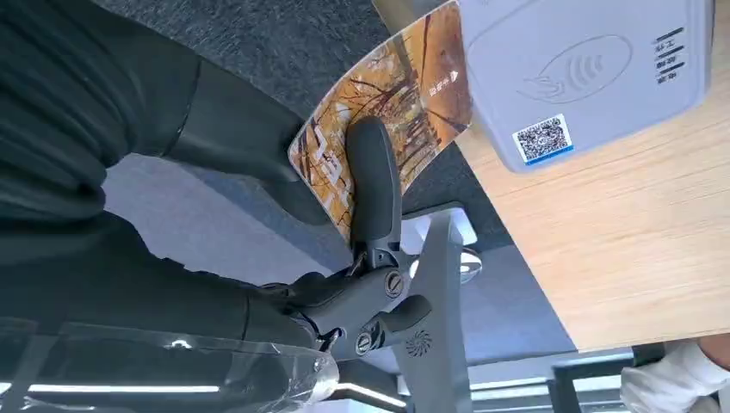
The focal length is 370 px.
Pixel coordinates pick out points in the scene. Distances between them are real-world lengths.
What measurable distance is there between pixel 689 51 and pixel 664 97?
2.1cm

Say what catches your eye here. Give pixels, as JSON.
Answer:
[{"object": "card", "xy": [387, 116]}]

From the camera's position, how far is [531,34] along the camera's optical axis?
13.6 cm

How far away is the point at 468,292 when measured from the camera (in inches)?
87.80

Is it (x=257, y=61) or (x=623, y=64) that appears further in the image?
(x=257, y=61)

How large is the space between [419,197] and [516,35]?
4.527 feet

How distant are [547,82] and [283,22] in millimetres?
951

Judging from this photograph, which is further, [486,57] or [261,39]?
[261,39]

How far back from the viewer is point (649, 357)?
0.754 meters

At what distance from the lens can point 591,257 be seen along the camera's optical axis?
1.062 feet

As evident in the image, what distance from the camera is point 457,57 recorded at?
5.62 inches

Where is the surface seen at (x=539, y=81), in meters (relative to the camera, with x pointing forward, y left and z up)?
(0.150, -0.070, 0.052)

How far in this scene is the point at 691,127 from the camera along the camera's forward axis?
209mm

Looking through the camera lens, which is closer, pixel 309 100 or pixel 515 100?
pixel 515 100

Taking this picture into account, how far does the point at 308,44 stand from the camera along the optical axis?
3.264 ft

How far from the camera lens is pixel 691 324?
0.446m

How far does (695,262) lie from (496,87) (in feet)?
1.037

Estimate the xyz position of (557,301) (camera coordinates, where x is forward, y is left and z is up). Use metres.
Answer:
(0.395, -0.204, -0.099)
